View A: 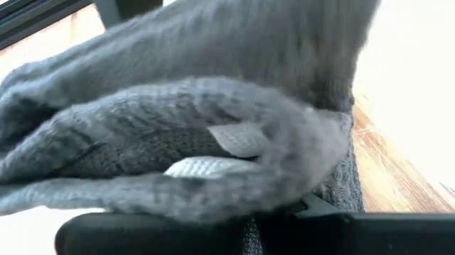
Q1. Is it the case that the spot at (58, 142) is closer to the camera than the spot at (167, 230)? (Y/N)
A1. N

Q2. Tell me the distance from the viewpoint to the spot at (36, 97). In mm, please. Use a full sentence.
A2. The camera is separated from the spot at (36, 97) by 78 millimeters.

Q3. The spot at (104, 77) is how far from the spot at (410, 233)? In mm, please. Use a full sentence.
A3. Between the spot at (410, 233) and the spot at (104, 77), the distance is 90 millimeters.

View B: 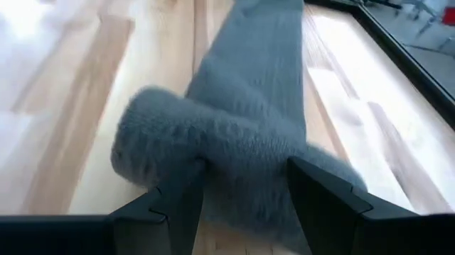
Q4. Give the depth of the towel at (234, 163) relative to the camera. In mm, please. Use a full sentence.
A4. Measured from the camera, the towel at (234, 163) is 106 millimeters away.

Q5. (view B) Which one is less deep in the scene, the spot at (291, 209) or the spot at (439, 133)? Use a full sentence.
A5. For the spot at (291, 209) versus the spot at (439, 133), closer to the camera is the spot at (291, 209).

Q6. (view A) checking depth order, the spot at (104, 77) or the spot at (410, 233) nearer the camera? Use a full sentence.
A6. In the depth comparison of the spot at (104, 77) and the spot at (410, 233), the closer one is the spot at (410, 233).

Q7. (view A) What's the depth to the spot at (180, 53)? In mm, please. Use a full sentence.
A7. The camera sees the spot at (180, 53) at a depth of 77 millimeters.

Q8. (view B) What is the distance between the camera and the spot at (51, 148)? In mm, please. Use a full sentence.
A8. The spot at (51, 148) appears at a camera distance of 153 millimeters.

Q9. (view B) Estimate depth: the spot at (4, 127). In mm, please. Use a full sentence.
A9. The spot at (4, 127) lies at roughly 154 millimeters from the camera.

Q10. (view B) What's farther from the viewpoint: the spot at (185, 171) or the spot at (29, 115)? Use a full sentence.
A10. Of the pair the spot at (185, 171) and the spot at (29, 115), the one farther out is the spot at (29, 115).

